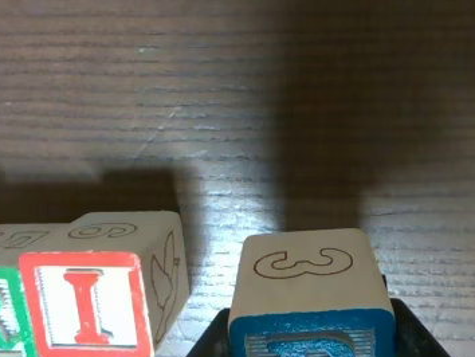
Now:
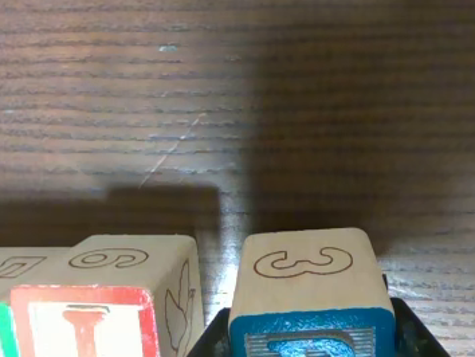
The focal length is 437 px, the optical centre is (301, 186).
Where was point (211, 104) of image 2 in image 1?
[185, 99]
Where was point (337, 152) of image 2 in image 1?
[296, 142]
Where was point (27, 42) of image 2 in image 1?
[23, 43]
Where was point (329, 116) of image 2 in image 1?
[288, 110]
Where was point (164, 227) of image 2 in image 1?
[145, 207]
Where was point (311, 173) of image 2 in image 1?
[274, 160]
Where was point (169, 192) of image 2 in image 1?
[150, 176]
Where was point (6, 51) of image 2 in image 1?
[4, 51]
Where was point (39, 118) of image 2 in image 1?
[35, 110]
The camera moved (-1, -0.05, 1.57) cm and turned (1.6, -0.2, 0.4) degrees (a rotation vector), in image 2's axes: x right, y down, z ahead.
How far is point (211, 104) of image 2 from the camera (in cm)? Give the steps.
In image 1: (185, 99)
Lens distortion: small
Without the rotation = (185, 99) rotated by (-1.6, 0.2, -0.4) degrees = (187, 112)
Parallax in x = 187 - 211 = -24 px
Pixels from centre = 187 - 301 = -114 px
Depth = (focal length * move right - pixels from centre * move ahead) / parallax = (437 * (-1) - (-114) * 1.57) / (-24) = (-437 - (-178.98)) / (-24) = -258.02 / (-24) = 10.8 cm
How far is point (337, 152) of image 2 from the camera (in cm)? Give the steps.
In image 1: (296, 142)
Lens distortion: small
Without the rotation = (296, 142) rotated by (-1.6, 0.2, -0.4) degrees = (297, 154)
Parallax in x = 297 - 337 = -40 px
Pixels from centre = 297 - 301 = -4 px
Depth = (focal length * move right - pixels from centre * move ahead) / parallax = (437 * (-1) - (-4) * 1.57) / (-40) = (-437 - (-6.28)) / (-40) = -430.72 / (-40) = 10.8 cm
